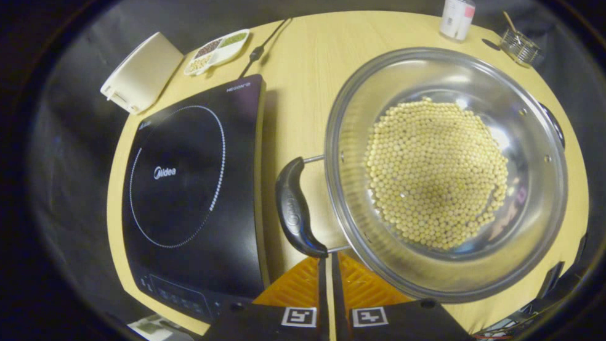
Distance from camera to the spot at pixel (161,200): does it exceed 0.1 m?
yep

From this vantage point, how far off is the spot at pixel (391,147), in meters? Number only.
0.200

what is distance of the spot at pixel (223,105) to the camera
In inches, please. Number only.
8.4

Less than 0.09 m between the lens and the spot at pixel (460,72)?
nope

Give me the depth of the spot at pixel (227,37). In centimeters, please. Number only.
36.0

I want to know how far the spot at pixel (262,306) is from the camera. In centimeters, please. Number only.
6.7

